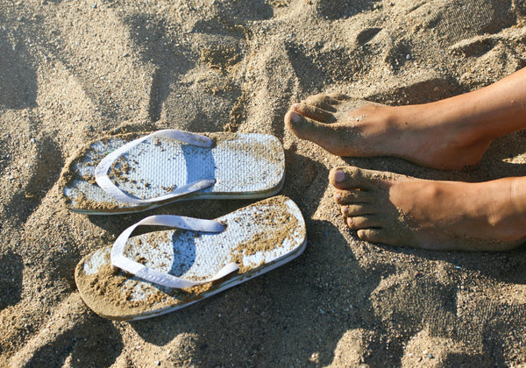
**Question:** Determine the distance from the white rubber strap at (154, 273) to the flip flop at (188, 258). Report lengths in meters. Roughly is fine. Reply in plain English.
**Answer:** Between the white rubber strap at (154, 273) and the flip flop at (188, 258), the distance is 0.04 meters.

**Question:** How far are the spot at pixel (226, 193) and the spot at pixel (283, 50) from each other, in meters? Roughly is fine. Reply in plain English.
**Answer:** The direct distance between the spot at pixel (226, 193) and the spot at pixel (283, 50) works out to 0.22 meters.

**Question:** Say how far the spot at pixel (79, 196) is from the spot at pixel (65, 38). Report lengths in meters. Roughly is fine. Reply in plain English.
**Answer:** A string stretched from the spot at pixel (79, 196) to the spot at pixel (65, 38) would measure 0.26 meters.

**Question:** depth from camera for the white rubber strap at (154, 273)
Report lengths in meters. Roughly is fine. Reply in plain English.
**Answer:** The range from the camera to the white rubber strap at (154, 273) is 0.64 meters.

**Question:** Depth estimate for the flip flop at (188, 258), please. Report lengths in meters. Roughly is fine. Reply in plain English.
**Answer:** The camera depth at the flip flop at (188, 258) is 0.67 meters.

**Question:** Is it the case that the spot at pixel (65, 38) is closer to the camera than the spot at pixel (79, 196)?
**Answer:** no

